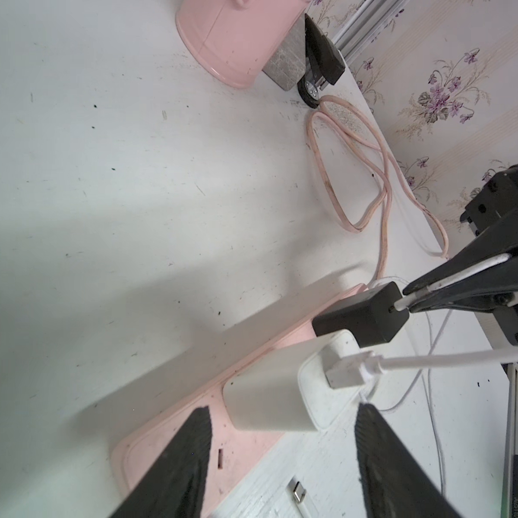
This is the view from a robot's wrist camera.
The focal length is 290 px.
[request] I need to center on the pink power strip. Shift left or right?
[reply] Left
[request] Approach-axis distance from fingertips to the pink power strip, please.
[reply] Approximately 0.027 m
